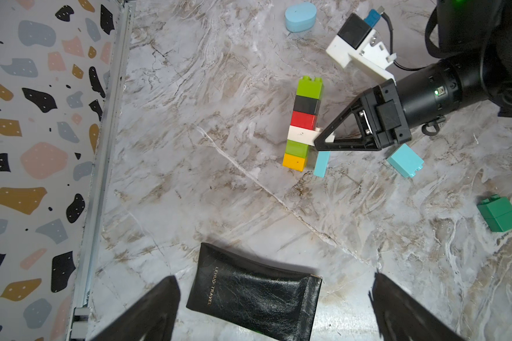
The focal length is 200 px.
The direction the light blue brick at column 404, row 160 must move sideways to be horizontally centred in the image is left.
direction to move the lime brick at column 310, row 88 to reach the light blue brick at column 404, row 160, left or right: right
The yellow brick at column 294, row 162 is out of line with the gripper, and to fix that it must be moved in the image to the left.
